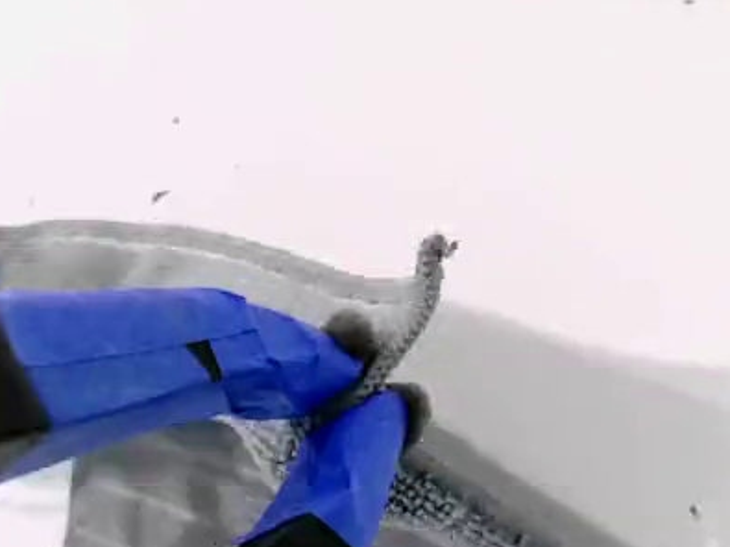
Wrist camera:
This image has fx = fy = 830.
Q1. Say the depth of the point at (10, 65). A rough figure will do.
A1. Its depth is about 14 in.

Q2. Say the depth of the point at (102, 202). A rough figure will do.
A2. Its depth is about 12 in.

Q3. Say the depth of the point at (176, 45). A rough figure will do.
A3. Its depth is about 12 in.

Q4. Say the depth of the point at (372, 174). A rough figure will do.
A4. Its depth is about 10 in.

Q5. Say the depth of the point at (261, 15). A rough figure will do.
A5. Its depth is about 11 in.

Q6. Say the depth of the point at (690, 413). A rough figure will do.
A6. Its depth is about 8 in.

